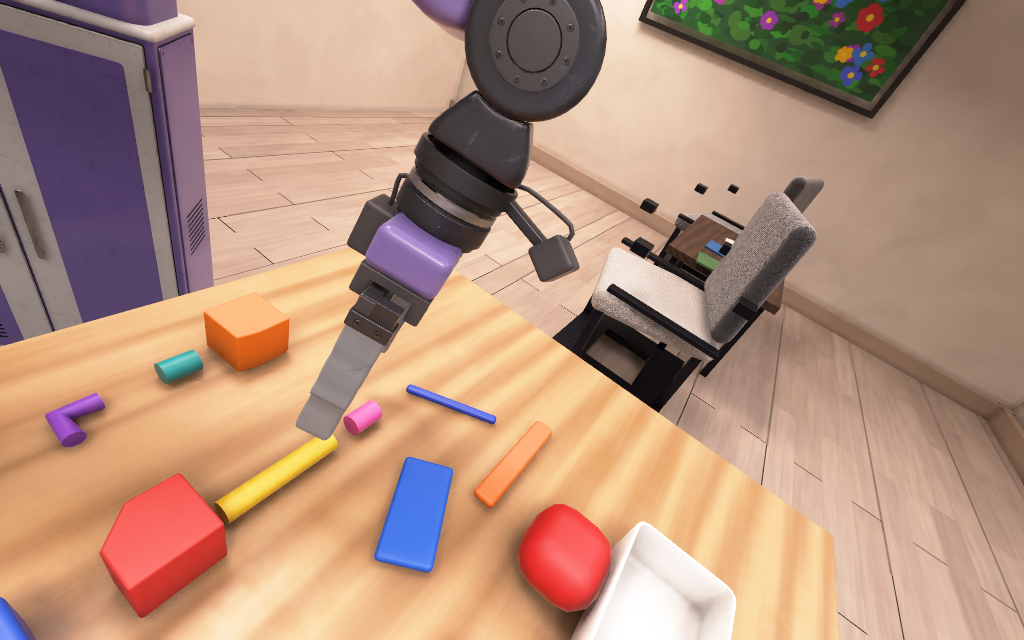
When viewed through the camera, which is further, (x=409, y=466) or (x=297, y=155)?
(x=297, y=155)

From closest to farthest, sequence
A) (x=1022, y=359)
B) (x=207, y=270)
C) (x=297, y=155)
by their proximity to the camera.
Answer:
(x=207, y=270) → (x=297, y=155) → (x=1022, y=359)

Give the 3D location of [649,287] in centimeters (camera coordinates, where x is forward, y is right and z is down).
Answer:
(174.4, 55.4, -13.1)

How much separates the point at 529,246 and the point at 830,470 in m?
1.93

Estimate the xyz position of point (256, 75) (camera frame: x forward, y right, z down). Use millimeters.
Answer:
(2806, -1657, -1586)

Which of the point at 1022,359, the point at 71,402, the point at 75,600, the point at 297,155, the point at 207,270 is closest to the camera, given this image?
the point at 75,600

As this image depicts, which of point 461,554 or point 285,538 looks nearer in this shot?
point 285,538

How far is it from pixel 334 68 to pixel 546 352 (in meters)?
3.52

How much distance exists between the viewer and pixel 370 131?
3316 millimetres

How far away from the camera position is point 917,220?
2927 mm

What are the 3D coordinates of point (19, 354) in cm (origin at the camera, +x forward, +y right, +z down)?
(34.8, -39.7, 2.8)

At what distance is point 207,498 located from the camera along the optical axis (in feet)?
1.03

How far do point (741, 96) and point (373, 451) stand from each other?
12.401ft

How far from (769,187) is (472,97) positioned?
148.20 inches

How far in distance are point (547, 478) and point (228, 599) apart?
0.869 feet

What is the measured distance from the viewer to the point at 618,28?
3.45m

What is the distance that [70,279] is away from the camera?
84.8 centimetres

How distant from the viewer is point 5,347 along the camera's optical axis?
1.145ft

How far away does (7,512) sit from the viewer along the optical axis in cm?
27.2

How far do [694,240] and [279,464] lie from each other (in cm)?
228.8

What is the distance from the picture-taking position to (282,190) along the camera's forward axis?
88.53 inches

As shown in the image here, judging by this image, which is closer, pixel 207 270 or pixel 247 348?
pixel 247 348

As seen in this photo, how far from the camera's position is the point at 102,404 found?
332mm
